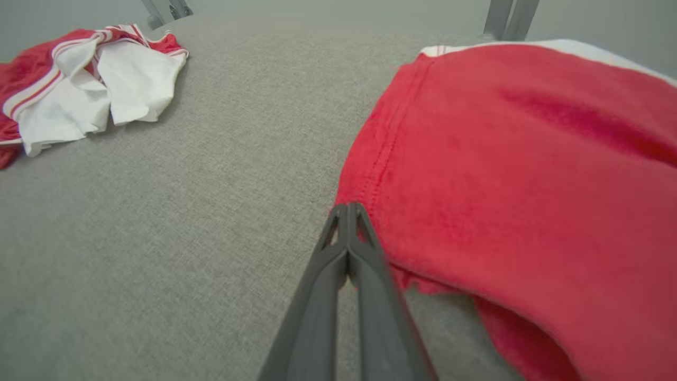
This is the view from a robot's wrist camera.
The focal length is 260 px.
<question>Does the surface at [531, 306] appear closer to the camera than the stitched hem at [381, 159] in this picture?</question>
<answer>Yes</answer>
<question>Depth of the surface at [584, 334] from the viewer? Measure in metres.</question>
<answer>0.075 metres</answer>
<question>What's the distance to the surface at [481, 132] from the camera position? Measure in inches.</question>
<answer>4.2 inches</answer>
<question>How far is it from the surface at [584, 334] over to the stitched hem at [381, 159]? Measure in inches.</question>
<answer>3.5 inches</answer>
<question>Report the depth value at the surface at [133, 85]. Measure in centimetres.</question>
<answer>23.3 centimetres</answer>
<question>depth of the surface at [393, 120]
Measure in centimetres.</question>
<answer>12.5 centimetres</answer>
